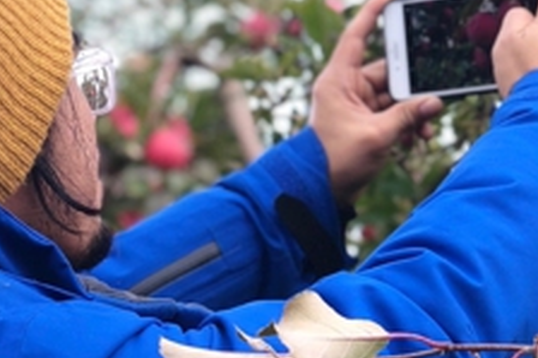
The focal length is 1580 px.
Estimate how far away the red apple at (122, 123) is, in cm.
377.1
